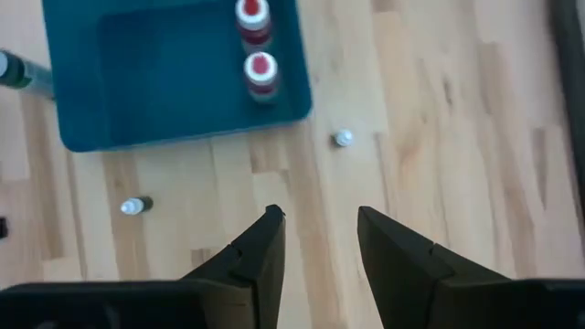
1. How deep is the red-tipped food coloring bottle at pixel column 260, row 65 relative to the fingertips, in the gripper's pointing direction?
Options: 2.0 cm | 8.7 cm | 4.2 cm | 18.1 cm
18.1 cm
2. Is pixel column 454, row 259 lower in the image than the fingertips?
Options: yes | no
yes
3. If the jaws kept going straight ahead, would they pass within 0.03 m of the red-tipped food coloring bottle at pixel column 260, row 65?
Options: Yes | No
No
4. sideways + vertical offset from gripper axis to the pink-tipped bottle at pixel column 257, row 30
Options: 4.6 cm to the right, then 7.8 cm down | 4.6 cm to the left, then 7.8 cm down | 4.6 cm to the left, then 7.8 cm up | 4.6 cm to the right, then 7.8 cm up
4.6 cm to the left, then 7.8 cm up
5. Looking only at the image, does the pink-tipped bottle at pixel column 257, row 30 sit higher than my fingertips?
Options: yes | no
yes
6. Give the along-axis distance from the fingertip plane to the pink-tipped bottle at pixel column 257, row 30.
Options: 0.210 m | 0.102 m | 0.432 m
0.210 m
